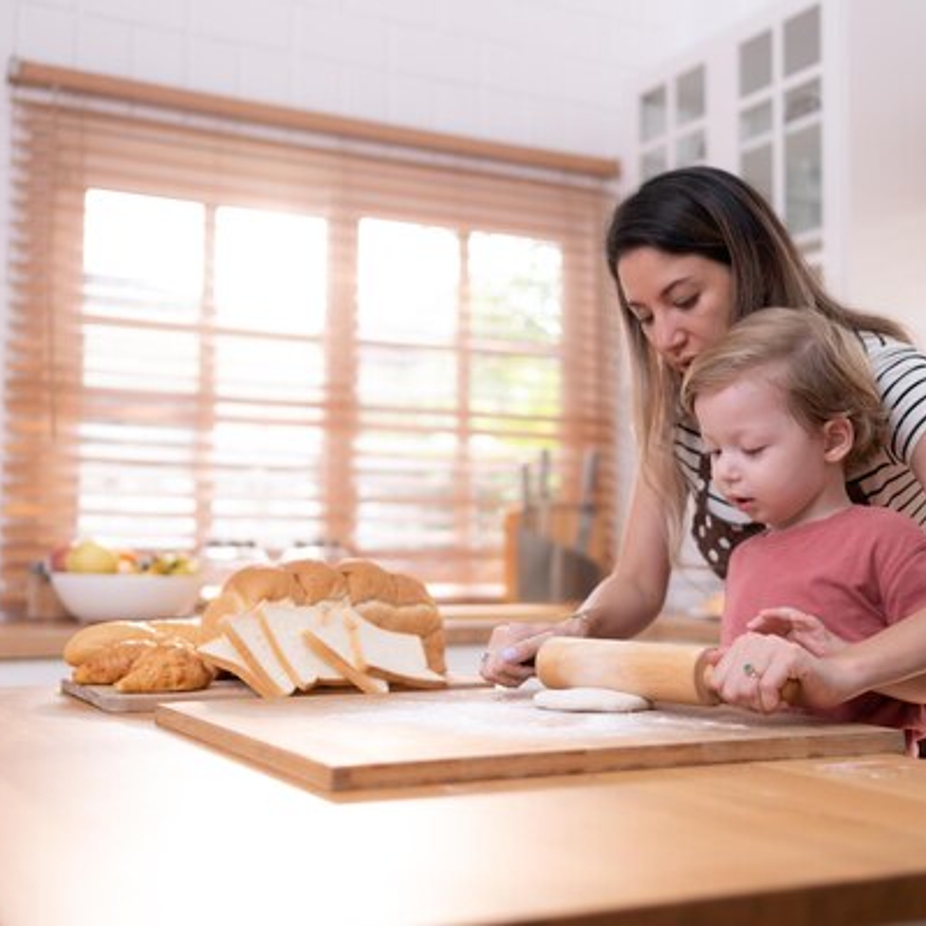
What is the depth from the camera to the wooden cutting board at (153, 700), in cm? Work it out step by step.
Opposite edges: (63, 695), (257, 696)
True span across the view ≈ 20.1 cm
Apparent span = sqrt((257 - 63)^2 + (696 - 695)^2) = 194 px
Focal length ≈ 1310 px
Depth = focal length * true span / apparent span = 1310 * 20.1 / 194 = 135.7 cm
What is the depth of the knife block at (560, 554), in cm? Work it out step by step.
Opposite edges: (555, 504), (555, 604)
True span across the view ≈ 27.0 cm
Apparent span = 604 - 504 = 100 px
Depth = focal length * true span / apparent span = 1310 * 27.0 / 100 = 353.7 cm
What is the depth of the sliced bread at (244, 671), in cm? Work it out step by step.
Opposite edges: (199, 646), (280, 695)
True span across the view ≈ 10.1 cm
Apparent span = sqrt((280 - 199)^2 + (695 - 646)^2) = 95 px
Depth = focal length * true span / apparent span = 1310 * 10.1 / 95 = 139.3 cm
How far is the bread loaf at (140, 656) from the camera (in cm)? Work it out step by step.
Opposite edges: (70, 676), (218, 671)
True span across the view ≈ 15.8 cm
Apparent span = sqrt((218 - 70)^2 + (676 - 671)^2) = 148 px
Depth = focal length * true span / apparent span = 1310 * 15.8 / 148 = 139.9 cm
